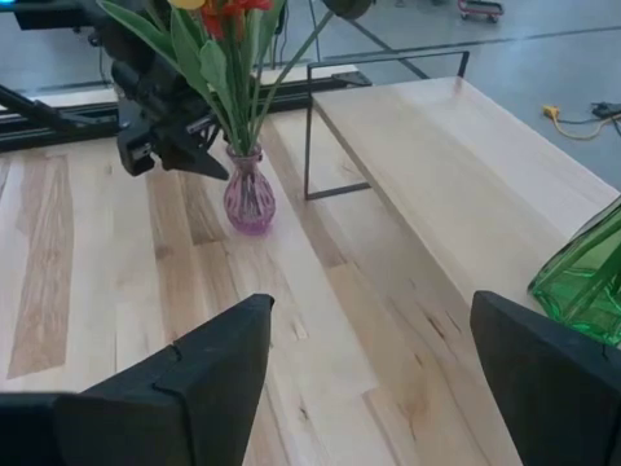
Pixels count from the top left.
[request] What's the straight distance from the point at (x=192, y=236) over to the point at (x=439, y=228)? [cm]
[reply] 31.3 cm
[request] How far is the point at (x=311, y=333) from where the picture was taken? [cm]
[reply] 41.5 cm
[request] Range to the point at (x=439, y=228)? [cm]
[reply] 31.1 cm
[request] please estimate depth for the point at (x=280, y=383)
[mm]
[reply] 376 mm
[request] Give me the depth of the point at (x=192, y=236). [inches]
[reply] 20.2 in
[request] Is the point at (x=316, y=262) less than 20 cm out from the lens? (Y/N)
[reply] N
